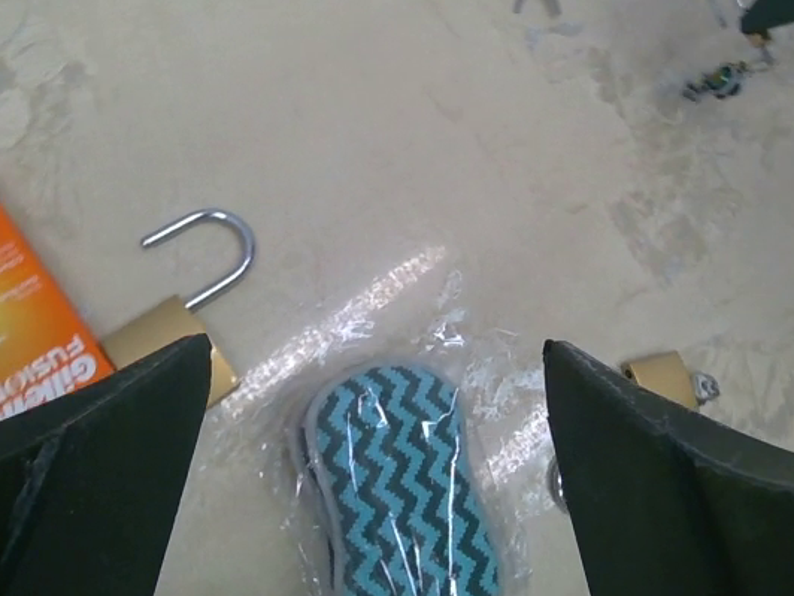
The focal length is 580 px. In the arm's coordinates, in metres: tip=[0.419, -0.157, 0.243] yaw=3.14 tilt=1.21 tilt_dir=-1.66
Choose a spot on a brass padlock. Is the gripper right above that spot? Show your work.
Brass padlock: at (169, 321)
Where the gripper would land: (307, 415)
Offset right in the picture ≈ -0.081 m
Offset up in the picture ≈ 0.053 m
Picture right, in the arm's axes = (cos(yaw), sin(yaw)) = (cos(3.14), sin(3.14)) = (-1.000, 0.002)
Picture up, in the arm's axes = (-sin(yaw), cos(yaw)) = (-0.002, -1.000)
Move = offset right × picture right + offset up × picture up = -0.081 × (-1.000, 0.002) + 0.053 × (-0.002, -1.000) = (0.081, -0.053) m
New position = tip + move = (0.419, -0.157) + (0.081, -0.053) = (0.500, -0.210) m
Distance to move = √(0.081² + (-0.053)²) = 0.097 m
Lined up (within 0.02 m)? 0.097 ≥ 0.02, so no
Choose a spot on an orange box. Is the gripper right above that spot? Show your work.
Orange box: at (6, 347)
Where the gripper would land: (307, 415)
Offset right in the picture ≈ -0.158 m
Offset up in the picture ≈ 0.032 m
Picture right, in the arm's axes = (cos(yaw), sin(yaw)) = (cos(3.14), sin(3.14)) = (-1.000, 0.002)
Picture up, in the arm's axes = (-sin(yaw), cos(yaw)) = (-0.002, -1.000)
Move = offset right × picture right + offset up × picture up = -0.158 × (-1.000, 0.002) + 0.032 × (-0.002, -1.000) = (0.158, -0.032) m
New position = tip + move = (0.419, -0.157) + (0.158, -0.032) = (0.577, -0.189) m
Distance to move = √(0.158² + (-0.032)²) = 0.161 m
Lined up (within 0.02 m)? 0.161 ≥ 0.02, so no
